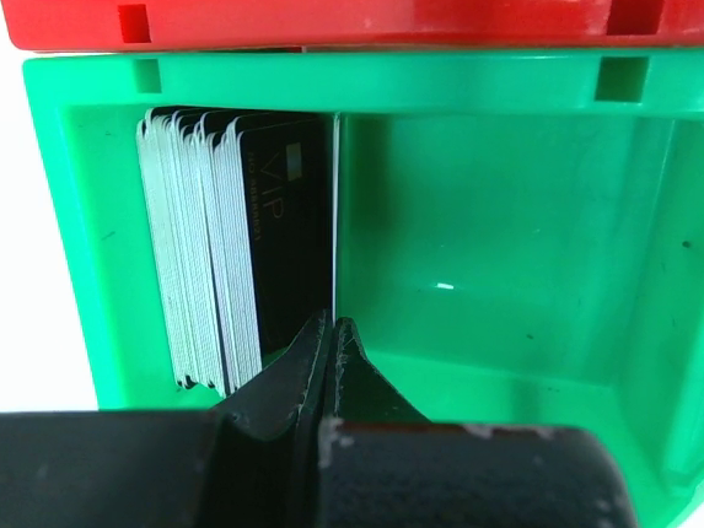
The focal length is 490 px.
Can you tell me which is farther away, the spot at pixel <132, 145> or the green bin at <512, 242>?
the green bin at <512, 242>

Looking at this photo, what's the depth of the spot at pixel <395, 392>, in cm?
8.8 centimetres

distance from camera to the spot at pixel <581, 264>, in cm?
16.2 centimetres

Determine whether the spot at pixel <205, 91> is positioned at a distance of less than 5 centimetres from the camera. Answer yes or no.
no

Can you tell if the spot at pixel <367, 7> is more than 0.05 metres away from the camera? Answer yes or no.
yes

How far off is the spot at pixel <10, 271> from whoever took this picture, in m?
0.259 metres

